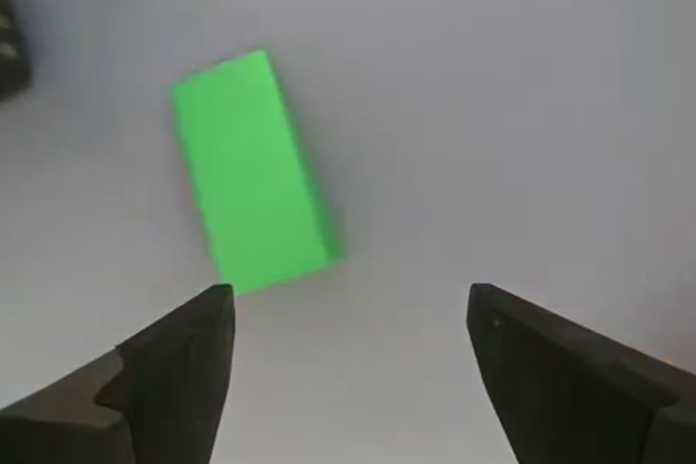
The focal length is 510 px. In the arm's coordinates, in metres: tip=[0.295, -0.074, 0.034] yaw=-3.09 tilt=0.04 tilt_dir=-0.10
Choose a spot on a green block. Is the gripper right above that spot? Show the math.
Green block: at (271, 237)
Spot straight below the gripper: (339, 215)
Error right in the picture ~ -0.021 m
Error up in the picture ~ 0.000 m
Picture right, in the arm's axes = (cos(yaw), sin(yaw)) = (cos(-3.09), sin(-3.09)) = (-0.999, -0.052)
Picture up, in the arm's axes = (-sin(yaw), cos(yaw)) = (0.052, -0.999)
Move = error right * picture right + error up * picture up = -0.021 * (-0.999, -0.052) + 0.000 * (0.052, -0.999) = (0.021, 0.001) m
Target = tip + move = (0.295, -0.074) + (0.021, 0.001) = (0.316, -0.073) m
Length of the move = sqrt(0.021**2 + 0.001**2) = 0.021 m
Lined up (within 0.02 m)? 0.021 >= 0.02, so no
